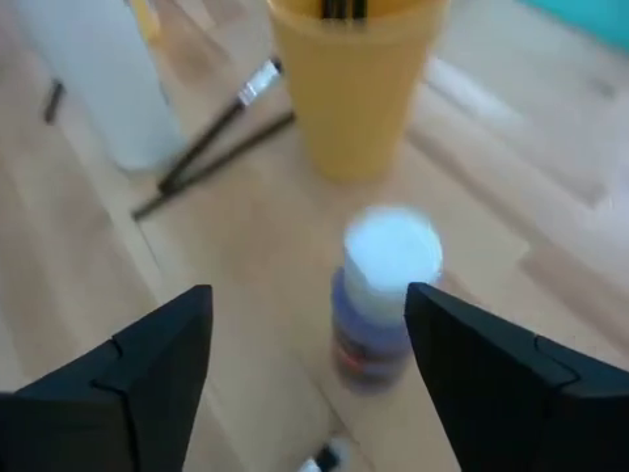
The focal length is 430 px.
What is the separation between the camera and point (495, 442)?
0.076 m

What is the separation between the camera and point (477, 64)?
30.1 centimetres

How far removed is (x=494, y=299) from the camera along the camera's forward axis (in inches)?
8.46

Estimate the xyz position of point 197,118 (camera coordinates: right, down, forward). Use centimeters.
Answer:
(-8.1, -8.1, 28.7)

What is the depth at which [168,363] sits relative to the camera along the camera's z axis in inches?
2.76

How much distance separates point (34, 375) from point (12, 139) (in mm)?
179

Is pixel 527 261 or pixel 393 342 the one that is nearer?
pixel 393 342

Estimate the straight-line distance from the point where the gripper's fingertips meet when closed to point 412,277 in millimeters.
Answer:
26

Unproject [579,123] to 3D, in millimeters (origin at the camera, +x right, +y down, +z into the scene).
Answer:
(161, -68, 270)

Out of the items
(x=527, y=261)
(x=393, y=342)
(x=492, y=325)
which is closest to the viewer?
(x=492, y=325)

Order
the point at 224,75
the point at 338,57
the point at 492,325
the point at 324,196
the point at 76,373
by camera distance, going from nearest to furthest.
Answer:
the point at 76,373 → the point at 492,325 → the point at 338,57 → the point at 324,196 → the point at 224,75

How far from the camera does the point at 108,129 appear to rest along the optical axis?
0.759 feet

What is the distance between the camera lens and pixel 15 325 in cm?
21.4

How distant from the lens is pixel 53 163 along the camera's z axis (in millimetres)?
271

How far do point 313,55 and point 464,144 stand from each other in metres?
0.130

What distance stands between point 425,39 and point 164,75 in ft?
0.695

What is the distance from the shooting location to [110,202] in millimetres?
253

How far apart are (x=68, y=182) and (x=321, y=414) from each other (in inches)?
8.30

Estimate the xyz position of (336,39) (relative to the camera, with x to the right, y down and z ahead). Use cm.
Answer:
(0.8, -7.6, 16.5)

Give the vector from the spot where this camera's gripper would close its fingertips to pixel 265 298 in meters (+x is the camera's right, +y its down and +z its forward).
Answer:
(-0.027, 0.015, 0.109)

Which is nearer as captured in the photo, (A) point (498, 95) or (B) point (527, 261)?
(B) point (527, 261)

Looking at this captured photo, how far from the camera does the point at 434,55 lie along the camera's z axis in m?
0.308

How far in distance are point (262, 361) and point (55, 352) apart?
0.353 feet

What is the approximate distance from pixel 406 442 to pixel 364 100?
0.493ft

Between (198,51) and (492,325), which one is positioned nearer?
(492,325)

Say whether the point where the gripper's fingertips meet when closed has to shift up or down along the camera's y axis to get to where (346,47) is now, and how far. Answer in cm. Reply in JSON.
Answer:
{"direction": "up", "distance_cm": 9.1}

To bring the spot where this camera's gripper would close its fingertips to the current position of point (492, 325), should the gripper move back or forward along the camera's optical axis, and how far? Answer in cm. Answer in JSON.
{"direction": "back", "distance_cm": 2.5}
